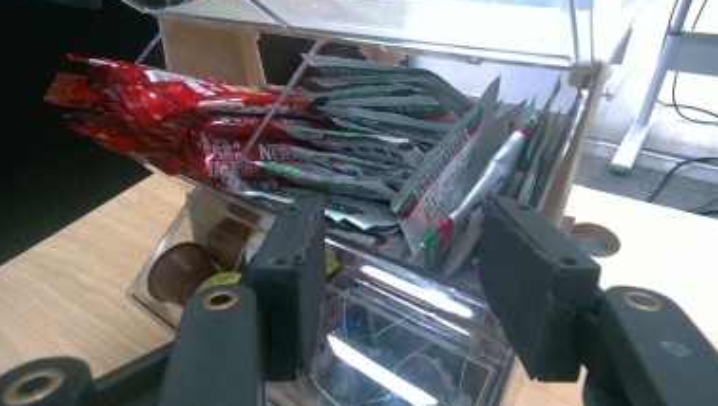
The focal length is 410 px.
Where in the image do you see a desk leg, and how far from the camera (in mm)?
(667,63), 1486 mm

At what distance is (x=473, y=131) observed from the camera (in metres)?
0.164

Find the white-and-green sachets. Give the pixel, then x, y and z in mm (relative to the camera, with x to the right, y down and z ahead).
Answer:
[443,167], at (33, -14, 161)

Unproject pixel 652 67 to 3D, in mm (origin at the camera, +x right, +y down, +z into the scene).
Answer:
(1549, -717, 2125)

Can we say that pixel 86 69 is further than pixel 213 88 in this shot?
Yes

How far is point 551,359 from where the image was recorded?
73mm

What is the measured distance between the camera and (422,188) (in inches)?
6.21

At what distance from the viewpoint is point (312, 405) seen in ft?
0.796

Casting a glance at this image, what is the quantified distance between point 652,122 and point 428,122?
197.8 centimetres

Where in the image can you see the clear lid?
[396,14]

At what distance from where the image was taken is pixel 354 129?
0.207 meters

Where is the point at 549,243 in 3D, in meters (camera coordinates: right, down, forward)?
(0.036, 0.008, 0.077)

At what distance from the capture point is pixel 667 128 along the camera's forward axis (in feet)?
5.506

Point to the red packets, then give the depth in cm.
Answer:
(168, 110), 18.1 cm

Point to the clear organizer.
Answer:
(415, 355)

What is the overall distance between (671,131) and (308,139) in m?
1.969

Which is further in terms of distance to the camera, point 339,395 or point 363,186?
point 339,395

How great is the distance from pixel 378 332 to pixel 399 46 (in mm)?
178

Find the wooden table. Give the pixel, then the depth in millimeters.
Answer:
(54, 298), 428 millimeters

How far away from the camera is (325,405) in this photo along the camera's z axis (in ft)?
0.793

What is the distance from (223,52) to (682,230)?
0.461 meters

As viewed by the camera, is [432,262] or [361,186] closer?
[432,262]

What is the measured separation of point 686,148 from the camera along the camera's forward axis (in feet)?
5.100
